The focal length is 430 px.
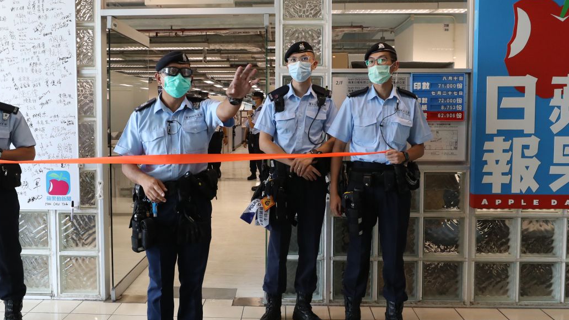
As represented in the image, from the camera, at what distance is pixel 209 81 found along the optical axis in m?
17.7

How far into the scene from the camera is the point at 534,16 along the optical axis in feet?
10.1

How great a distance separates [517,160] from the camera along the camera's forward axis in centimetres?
312

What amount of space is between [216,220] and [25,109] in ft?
11.3

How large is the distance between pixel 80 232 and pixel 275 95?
6.09ft

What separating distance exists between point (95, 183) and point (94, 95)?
66 centimetres

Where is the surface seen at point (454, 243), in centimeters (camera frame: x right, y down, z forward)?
(124, 61, 325)

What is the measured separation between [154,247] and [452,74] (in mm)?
2314

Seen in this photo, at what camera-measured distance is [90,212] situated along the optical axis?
319 cm

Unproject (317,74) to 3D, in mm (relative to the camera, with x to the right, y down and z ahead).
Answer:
(238, -622, 3135)

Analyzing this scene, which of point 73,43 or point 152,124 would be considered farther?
point 73,43

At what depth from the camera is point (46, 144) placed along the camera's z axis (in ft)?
10.1

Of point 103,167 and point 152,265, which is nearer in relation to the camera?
point 152,265

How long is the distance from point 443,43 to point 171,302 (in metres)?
5.59

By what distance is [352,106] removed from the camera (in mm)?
2674

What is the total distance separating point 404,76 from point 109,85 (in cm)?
218

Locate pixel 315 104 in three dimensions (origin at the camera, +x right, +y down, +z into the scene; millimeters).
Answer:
(188, -348, 2710)

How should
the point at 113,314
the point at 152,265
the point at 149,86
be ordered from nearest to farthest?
the point at 152,265 → the point at 113,314 → the point at 149,86

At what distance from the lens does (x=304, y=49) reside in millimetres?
2686

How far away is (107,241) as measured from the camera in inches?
127

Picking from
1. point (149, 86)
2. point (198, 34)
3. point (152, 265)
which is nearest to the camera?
point (152, 265)

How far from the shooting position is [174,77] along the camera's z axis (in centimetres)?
215
